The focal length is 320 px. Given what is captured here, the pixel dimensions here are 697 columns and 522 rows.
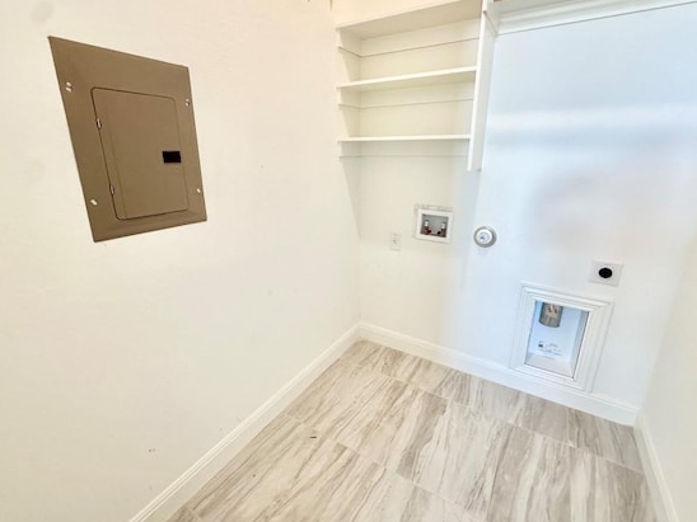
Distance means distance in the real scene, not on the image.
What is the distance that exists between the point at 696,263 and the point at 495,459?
1213 millimetres

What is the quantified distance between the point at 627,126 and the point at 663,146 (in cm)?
16

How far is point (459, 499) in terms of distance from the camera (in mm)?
1408

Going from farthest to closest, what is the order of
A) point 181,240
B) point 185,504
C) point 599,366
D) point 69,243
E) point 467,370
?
point 467,370 → point 599,366 → point 185,504 → point 181,240 → point 69,243

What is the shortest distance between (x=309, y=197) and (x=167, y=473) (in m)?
1.35

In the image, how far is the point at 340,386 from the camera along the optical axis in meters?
2.06

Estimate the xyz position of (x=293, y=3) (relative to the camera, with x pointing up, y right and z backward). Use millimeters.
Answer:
(1168, -250, -1408)

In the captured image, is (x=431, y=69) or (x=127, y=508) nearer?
(x=127, y=508)

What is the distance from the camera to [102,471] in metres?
1.12

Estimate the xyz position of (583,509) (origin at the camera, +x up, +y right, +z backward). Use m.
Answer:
(-1.00, 0.95, -1.36)

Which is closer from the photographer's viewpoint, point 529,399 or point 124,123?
point 124,123

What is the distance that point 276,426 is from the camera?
177 centimetres

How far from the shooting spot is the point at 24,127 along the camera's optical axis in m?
0.78

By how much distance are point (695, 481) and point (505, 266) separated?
1056 millimetres

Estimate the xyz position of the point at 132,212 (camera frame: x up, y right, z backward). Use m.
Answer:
(0.16, -0.68, -1.02)

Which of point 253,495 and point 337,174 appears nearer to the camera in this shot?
point 253,495

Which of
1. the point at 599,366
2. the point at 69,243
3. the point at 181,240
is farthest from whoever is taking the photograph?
the point at 599,366

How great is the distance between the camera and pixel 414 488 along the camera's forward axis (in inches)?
57.4

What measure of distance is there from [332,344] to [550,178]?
63.8 inches

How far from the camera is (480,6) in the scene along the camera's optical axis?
1.46 meters

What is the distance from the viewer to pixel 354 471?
1.53m

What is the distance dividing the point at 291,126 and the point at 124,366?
3.90ft

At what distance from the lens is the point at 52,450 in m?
0.99
